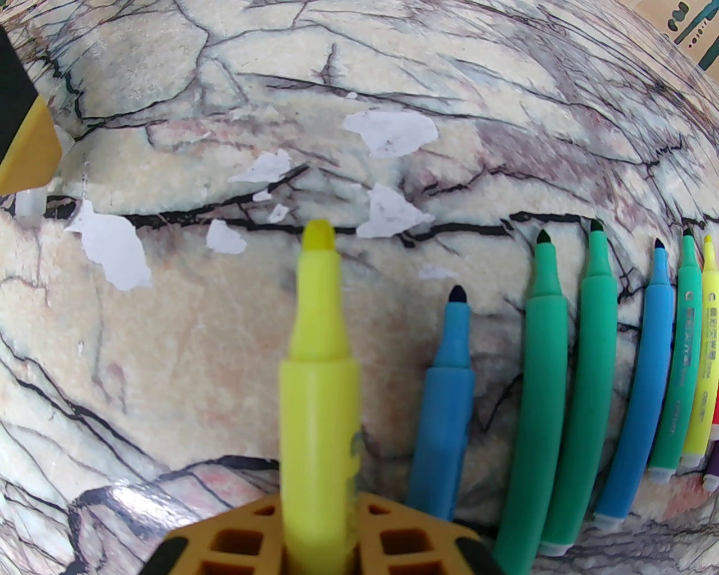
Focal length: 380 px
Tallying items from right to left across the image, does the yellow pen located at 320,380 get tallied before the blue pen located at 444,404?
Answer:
No
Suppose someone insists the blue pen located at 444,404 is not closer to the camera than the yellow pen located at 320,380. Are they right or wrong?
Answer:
Right
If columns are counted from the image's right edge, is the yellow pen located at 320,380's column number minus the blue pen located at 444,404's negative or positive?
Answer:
Positive
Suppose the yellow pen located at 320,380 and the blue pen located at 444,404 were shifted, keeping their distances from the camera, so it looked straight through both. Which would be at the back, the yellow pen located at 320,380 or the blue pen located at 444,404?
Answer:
The blue pen
